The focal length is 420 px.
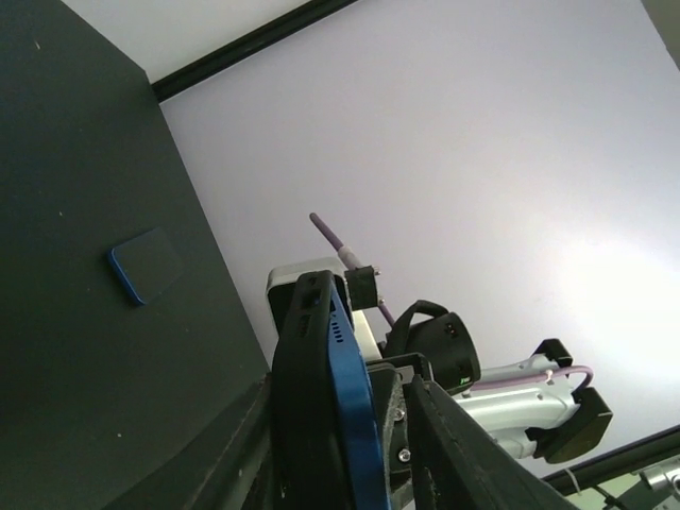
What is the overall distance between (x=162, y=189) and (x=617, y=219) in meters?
0.820

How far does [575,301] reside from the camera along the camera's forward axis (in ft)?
2.582

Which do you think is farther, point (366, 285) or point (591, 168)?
point (591, 168)

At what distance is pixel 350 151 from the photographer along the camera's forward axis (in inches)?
33.02

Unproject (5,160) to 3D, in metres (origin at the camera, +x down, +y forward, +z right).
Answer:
(-0.087, 0.371, -0.301)

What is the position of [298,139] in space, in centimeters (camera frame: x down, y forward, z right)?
(-24.2, 85.2, -8.8)

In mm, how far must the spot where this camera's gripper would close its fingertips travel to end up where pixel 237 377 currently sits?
571

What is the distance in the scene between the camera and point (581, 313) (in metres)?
0.785

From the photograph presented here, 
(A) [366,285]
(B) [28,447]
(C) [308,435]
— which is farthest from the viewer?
(B) [28,447]

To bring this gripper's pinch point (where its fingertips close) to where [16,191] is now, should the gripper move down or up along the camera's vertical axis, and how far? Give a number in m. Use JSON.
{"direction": "up", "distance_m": 0.092}

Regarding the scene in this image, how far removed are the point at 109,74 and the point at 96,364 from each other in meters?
0.504

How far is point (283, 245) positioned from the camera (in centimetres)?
84.6

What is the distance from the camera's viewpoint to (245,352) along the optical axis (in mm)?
696

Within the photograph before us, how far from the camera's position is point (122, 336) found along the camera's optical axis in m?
0.421

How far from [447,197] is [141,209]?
0.544 metres

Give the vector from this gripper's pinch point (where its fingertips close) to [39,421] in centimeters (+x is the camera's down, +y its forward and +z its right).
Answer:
(8.4, 20.2, -21.8)

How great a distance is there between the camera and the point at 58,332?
1.139 ft

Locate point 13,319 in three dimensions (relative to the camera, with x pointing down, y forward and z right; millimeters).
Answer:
(46, 311, -247)

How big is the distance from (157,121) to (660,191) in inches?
37.43

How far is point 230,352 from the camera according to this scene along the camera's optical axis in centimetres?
63.9

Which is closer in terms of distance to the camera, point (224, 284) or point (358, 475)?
point (358, 475)

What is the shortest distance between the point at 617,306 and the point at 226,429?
89.6cm

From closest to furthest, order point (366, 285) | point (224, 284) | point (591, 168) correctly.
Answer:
1. point (366, 285)
2. point (224, 284)
3. point (591, 168)

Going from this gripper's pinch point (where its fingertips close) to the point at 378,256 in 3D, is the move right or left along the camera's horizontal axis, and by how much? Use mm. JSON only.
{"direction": "right", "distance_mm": 73}

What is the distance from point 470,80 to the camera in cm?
82.1

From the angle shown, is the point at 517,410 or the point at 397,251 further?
the point at 397,251

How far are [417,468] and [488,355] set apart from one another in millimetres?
769
